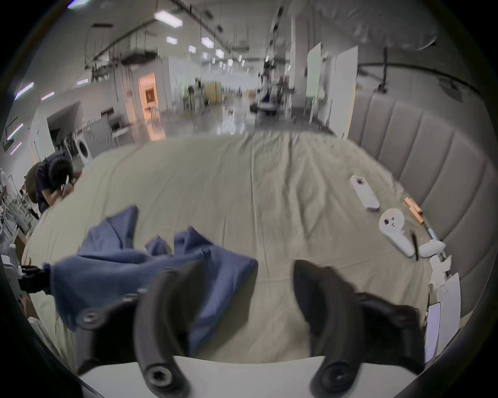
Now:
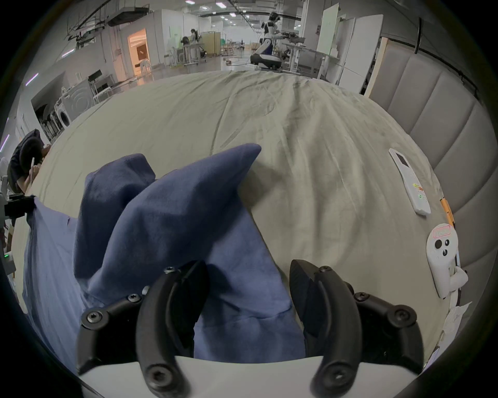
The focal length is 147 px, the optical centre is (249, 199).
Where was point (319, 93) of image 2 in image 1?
[306, 147]
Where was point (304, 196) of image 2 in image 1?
[295, 206]
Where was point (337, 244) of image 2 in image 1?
[310, 222]
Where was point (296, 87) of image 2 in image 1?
[289, 146]
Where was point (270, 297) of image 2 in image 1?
[286, 240]
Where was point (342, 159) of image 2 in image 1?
[314, 189]
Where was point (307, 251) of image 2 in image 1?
[297, 224]
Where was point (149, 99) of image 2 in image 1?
[193, 154]
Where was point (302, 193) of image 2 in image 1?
[293, 205]
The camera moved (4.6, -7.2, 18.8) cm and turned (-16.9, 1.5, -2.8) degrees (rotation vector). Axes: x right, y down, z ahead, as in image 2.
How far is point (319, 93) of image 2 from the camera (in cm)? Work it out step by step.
Match in image 1: (306, 147)
Lens distortion: too large to triangulate
Depth ≈ 31.9 cm
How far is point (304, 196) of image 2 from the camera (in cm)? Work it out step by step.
Match in image 1: (295, 206)
Lens distortion: small
Without the rotation = (295, 206) rotated by (16.9, -1.5, 2.8) degrees = (293, 164)
Shift in y = 164 - 196 = -32 px
Pixels from centre = 164 - 199 = -35 px
Depth = (focal length × move down - pixels from centre × move ahead) / shift = (147 × (-7.2) - (-35) × 18.8) / (-32) = (-1058.4 - (-658)) / (-32) = -400.4 / (-32) = 12.5 cm
